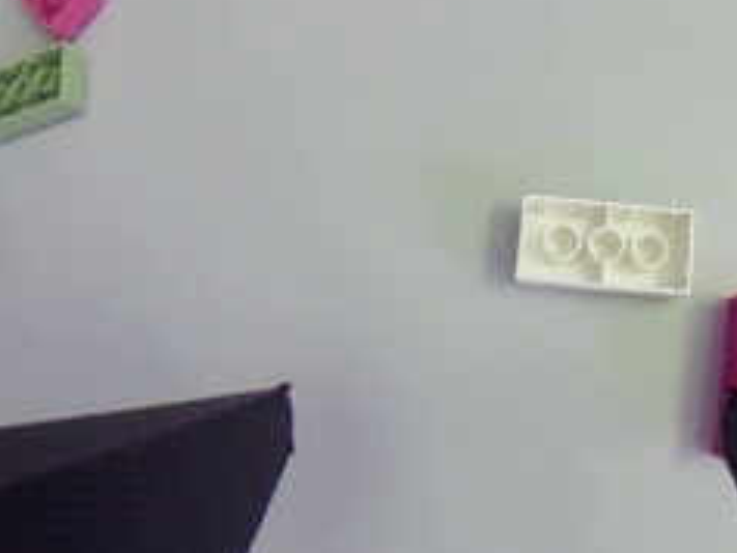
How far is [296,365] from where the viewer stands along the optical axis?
0.29 meters

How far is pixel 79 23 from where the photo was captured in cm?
33.4

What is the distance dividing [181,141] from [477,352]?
0.16 metres

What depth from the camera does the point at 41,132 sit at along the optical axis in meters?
0.34

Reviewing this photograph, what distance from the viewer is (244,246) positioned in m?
0.30

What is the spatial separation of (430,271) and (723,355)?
119 mm

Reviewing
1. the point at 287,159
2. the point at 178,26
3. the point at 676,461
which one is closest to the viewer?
the point at 676,461

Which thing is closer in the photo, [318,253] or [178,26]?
[318,253]

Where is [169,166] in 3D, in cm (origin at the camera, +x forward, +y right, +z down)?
(31.5, -9.3, -4.9)

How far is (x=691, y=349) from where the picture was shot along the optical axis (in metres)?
0.25

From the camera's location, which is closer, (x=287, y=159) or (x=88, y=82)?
(x=287, y=159)

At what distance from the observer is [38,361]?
0.32m

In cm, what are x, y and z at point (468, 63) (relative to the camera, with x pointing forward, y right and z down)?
(28.6, 4.0, -8.9)

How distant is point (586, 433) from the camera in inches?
10.08

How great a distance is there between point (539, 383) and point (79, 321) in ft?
0.69

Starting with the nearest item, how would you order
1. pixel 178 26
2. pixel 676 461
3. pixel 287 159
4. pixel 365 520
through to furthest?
pixel 676 461 < pixel 365 520 < pixel 287 159 < pixel 178 26

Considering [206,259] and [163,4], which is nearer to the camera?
[206,259]

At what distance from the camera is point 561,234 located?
0.25 meters

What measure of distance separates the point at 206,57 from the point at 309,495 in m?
0.20

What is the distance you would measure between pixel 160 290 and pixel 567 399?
17.9cm

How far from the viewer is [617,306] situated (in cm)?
25.9

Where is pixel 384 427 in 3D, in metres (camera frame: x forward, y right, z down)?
(0.276, 0.005, 0.059)

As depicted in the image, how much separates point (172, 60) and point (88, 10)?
0.06 metres
